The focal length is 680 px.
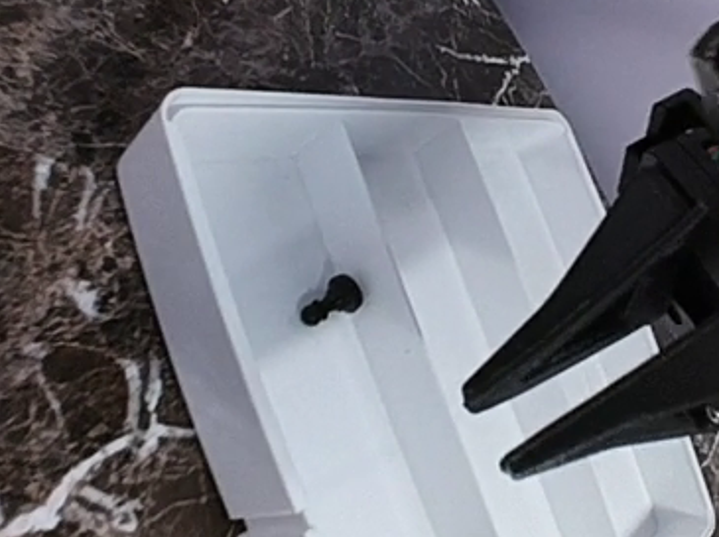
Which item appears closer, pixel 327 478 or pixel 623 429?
pixel 623 429

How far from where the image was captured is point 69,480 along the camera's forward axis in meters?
0.18

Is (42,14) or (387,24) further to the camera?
(387,24)

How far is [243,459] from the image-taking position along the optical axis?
19.5 cm

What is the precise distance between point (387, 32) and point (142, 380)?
24.9 cm

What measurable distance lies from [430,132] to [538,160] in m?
0.10

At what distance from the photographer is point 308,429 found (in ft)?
0.79

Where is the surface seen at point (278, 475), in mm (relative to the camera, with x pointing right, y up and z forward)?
(-23, -58, 184)

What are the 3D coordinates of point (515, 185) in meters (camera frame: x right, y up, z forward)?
(0.092, 0.049, 0.393)

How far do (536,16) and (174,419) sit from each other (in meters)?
0.47

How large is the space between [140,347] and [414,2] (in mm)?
290

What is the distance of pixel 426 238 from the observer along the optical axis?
1.062 ft

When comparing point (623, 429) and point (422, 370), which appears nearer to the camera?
point (623, 429)

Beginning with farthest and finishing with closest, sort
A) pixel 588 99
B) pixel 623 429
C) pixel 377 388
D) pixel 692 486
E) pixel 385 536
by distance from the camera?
pixel 588 99, pixel 692 486, pixel 377 388, pixel 385 536, pixel 623 429

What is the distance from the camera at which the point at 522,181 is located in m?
0.40

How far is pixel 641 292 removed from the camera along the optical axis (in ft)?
0.60

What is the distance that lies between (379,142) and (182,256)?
0.437 ft

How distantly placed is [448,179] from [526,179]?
0.09 meters

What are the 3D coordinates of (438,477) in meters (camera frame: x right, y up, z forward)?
(0.030, -0.081, 0.254)

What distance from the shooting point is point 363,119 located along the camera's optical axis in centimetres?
27.1

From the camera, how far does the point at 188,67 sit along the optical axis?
26.7 centimetres

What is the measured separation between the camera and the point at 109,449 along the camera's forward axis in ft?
0.64

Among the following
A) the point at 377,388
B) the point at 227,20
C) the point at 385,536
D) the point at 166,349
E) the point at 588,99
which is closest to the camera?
the point at 166,349
